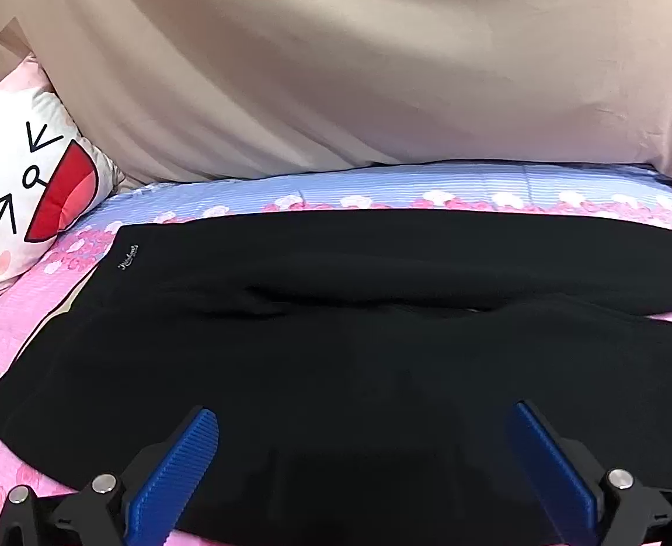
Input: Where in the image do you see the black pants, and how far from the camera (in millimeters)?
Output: (363, 365), 226 mm
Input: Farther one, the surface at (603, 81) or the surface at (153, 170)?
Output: The surface at (153, 170).
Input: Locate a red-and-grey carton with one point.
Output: Not in this picture.
